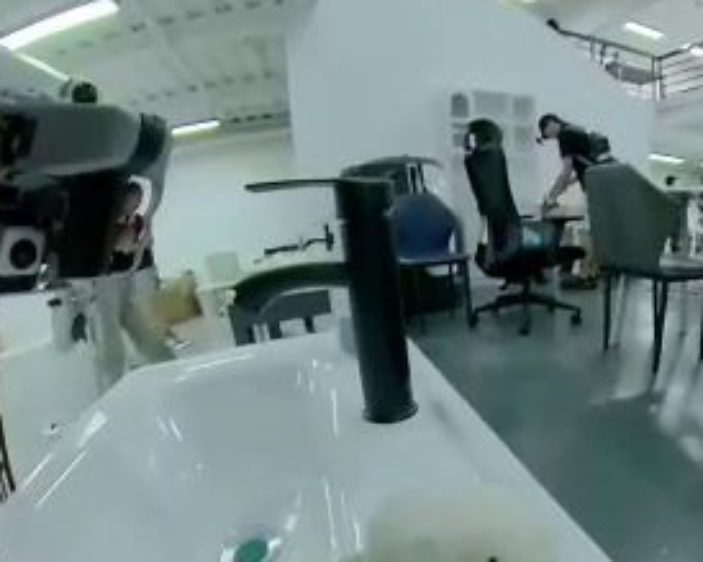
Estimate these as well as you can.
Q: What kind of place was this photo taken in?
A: It is a large, bright indoor workspace with white walls and a grey-green floor.
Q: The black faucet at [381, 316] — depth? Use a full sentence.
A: The scene depth at the black faucet at [381, 316] is 0.28 m.
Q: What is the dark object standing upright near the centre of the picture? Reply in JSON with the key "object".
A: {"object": "faucet"}
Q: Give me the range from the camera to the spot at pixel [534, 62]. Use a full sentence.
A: From where the picture was taken, the spot at pixel [534, 62] is about 3.83 m away.
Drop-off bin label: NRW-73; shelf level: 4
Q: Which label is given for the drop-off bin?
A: The drop-off bin label is NRW-73.
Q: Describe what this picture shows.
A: A white sink with a black faucet is in the foreground, with chairs, people and part of a dark machine in the bright room behind it.
